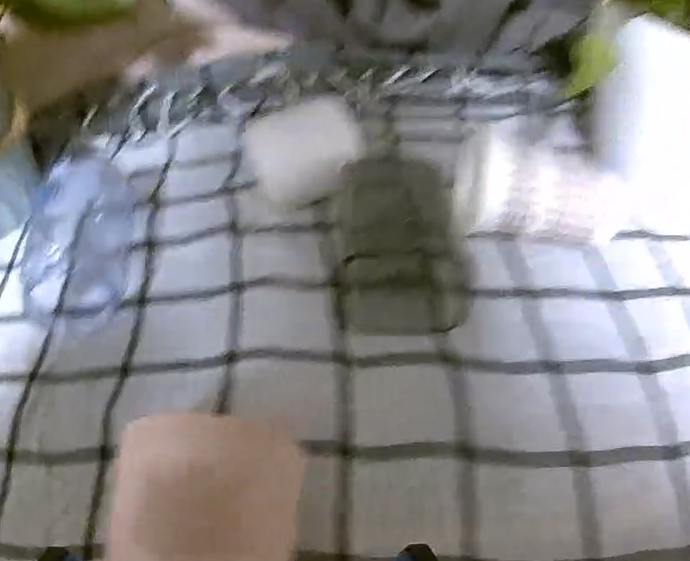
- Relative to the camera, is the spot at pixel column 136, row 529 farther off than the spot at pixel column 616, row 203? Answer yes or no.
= no
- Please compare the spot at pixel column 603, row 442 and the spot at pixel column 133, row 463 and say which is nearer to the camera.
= spot at pixel column 133, row 463
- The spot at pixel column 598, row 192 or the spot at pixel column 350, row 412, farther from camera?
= spot at pixel column 598, row 192
